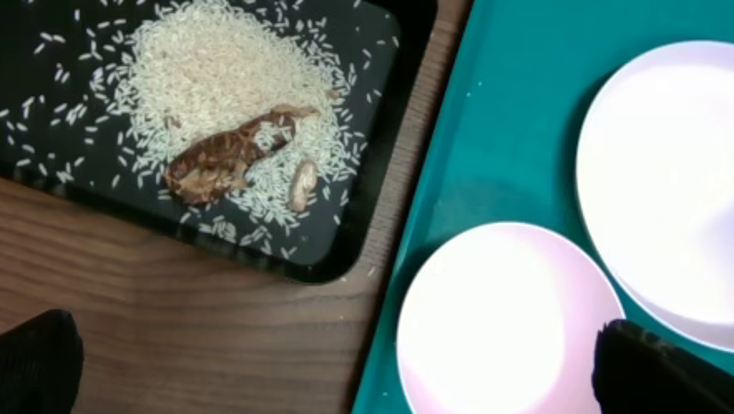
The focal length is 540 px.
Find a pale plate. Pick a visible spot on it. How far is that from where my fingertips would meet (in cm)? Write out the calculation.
Where the fingertips would meet: at (335, 341), depth ≈ 9.5 cm
Pale plate: at (724, 167), depth ≈ 34.5 cm
Forward = object depth − fingertip depth = 34.5 − 9.5 = 25.0 cm
Right of the fingertips ≈ 24.9 cm
Down from the fingertips ≈ -2.3 cm
Total distance = √(forward² + right² + down²) = √(25.0² + 24.9² + (-2.3)²) = 35.4 cm
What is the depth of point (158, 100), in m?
0.303
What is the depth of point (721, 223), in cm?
33.6
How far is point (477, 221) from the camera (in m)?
0.318
